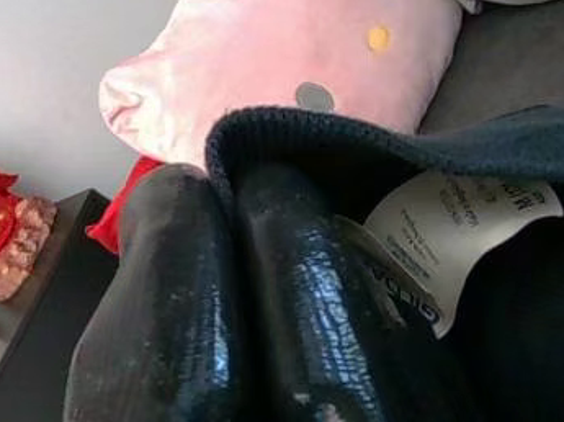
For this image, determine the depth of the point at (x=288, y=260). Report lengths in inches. around 2.6 in
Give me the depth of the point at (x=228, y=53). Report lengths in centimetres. around 61.1 cm
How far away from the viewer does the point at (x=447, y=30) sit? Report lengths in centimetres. around 61.2 cm
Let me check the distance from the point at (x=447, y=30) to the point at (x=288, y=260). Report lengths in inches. around 23.1 in
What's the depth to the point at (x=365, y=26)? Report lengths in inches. around 23.7 in
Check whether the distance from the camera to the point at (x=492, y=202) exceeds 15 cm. no
